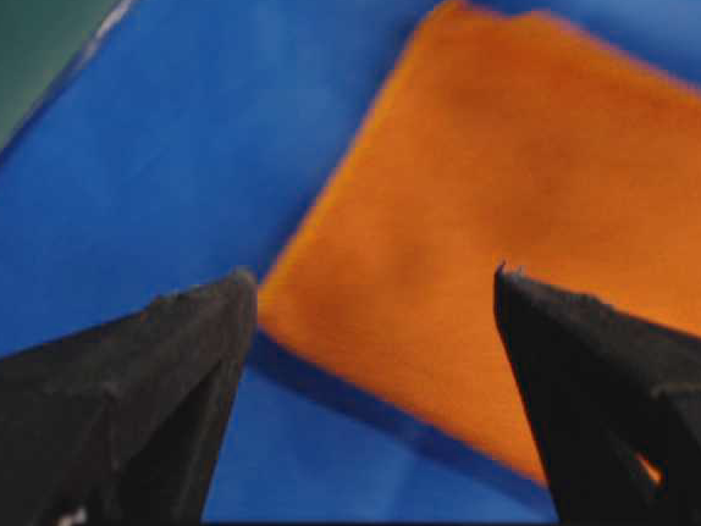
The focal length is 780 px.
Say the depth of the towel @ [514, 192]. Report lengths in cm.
25.9
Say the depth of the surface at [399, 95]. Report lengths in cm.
27.8
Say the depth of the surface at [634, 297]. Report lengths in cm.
24.2
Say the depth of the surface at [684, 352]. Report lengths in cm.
10.8
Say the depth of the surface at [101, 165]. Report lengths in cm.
27.6
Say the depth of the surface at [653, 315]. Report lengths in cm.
23.9
